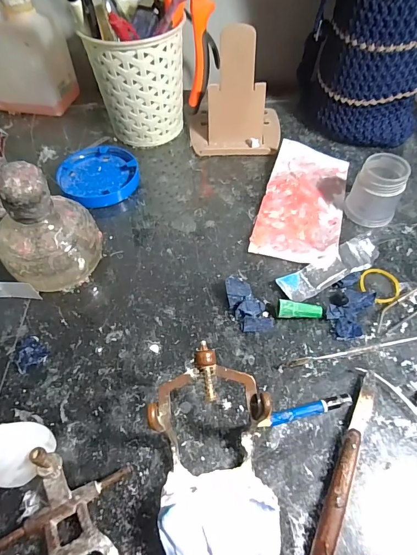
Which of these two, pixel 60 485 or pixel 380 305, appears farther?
pixel 380 305

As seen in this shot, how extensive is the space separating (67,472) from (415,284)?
288 millimetres

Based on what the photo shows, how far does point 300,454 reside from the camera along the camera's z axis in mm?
223

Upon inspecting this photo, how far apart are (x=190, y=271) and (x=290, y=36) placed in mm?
338

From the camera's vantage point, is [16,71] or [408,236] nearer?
[408,236]

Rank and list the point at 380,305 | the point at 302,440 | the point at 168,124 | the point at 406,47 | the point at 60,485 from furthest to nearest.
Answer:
the point at 168,124
the point at 406,47
the point at 380,305
the point at 302,440
the point at 60,485

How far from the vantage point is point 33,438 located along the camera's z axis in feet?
0.672

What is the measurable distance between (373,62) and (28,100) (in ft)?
1.228

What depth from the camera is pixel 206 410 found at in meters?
0.238

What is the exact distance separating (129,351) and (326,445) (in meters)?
0.147

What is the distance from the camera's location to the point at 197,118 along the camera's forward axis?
423mm

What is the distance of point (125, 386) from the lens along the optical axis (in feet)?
0.815

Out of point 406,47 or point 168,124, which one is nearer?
point 406,47

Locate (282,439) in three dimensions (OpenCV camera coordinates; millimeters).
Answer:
(47, 103, 227)

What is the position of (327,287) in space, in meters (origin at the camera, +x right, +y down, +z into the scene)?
(0.096, 0.008, 0.290)

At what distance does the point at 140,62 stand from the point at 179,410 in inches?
11.84

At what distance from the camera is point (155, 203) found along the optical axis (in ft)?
1.161

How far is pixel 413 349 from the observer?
25.9 centimetres

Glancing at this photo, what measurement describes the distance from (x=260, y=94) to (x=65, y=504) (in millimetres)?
384

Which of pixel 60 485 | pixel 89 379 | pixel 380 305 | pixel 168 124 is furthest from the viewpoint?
pixel 168 124

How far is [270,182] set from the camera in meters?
0.362

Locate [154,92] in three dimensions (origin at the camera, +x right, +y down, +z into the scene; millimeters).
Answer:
(-53, -184, 355)

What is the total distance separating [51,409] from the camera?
24.1cm
